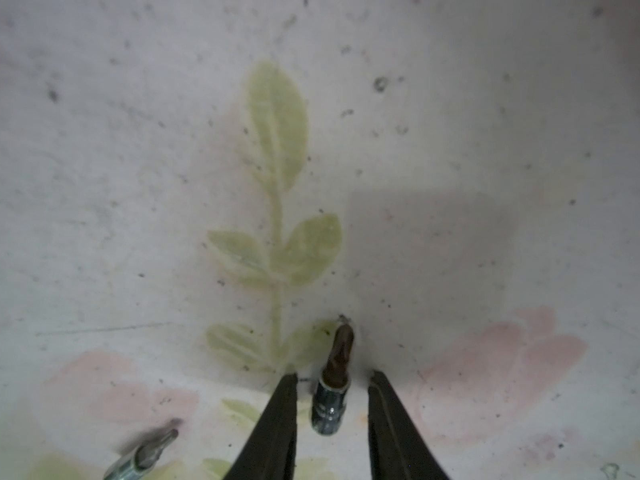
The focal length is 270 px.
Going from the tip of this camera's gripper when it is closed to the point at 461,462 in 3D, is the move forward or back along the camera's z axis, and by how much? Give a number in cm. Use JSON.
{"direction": "forward", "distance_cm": 2.6}

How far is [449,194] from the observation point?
68mm

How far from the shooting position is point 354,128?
6.1cm

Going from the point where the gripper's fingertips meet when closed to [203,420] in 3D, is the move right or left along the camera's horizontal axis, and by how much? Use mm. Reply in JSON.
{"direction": "left", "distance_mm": 49}

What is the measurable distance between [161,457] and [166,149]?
0.119 m

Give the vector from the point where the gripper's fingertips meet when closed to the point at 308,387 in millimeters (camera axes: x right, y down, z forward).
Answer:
(-9, 1, 2)

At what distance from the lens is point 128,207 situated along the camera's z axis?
68 mm

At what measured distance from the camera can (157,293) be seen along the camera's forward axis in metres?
0.080

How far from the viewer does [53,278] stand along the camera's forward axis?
77 millimetres

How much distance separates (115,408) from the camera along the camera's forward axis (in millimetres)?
101

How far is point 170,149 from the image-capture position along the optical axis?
63 millimetres

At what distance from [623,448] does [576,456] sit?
0.070 ft

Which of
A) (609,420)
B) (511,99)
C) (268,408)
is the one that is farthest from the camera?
(609,420)

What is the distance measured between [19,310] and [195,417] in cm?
6.3

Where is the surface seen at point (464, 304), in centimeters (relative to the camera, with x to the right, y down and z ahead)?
(4.6, 1.9, 8.3)

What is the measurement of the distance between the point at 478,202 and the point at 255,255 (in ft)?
0.200

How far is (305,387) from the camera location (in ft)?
0.321

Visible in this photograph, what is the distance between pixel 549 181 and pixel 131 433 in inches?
6.31

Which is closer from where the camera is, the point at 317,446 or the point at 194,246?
the point at 194,246

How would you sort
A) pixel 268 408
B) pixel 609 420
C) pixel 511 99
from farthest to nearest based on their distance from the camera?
pixel 609 420
pixel 268 408
pixel 511 99

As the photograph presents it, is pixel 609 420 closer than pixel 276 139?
No

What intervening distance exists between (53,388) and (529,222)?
0.158 metres

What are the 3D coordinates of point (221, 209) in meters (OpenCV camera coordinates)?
(-0.025, -0.007, 0.069)

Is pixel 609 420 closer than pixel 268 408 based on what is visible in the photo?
No

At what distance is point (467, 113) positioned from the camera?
2.35 inches

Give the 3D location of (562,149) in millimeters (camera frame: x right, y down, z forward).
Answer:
(60, -21, 63)

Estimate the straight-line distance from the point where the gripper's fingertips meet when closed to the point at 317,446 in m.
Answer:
0.036
